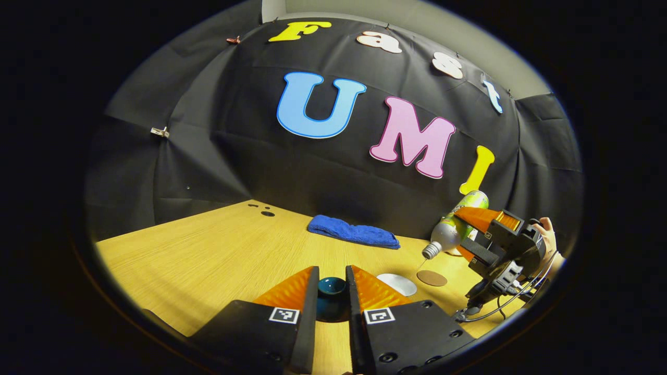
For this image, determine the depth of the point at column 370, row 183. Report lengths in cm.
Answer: I'd estimate 70.3 cm.
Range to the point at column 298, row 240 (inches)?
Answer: Roughly 18.0 in from the viewpoint.
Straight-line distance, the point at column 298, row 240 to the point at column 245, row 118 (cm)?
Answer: I get 58.3 cm.
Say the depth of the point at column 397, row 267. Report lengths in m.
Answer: Around 0.411 m.
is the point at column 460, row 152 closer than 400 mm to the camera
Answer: no
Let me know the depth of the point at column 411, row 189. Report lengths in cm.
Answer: The camera is 71.3 cm from the point at column 411, row 189.
